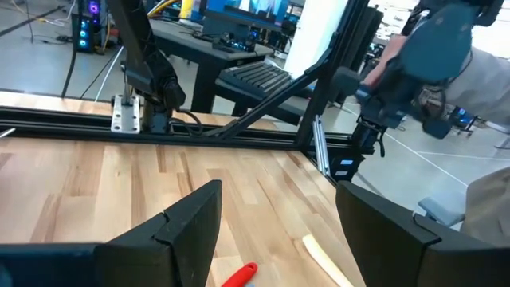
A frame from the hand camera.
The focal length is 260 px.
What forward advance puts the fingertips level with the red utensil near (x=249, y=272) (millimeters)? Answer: 146 mm
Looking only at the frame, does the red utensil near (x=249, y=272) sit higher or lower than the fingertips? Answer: lower
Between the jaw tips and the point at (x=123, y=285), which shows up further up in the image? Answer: the jaw tips
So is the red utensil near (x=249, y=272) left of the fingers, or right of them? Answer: left
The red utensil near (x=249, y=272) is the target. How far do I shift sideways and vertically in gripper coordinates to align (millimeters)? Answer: left 21 mm; down 197 mm
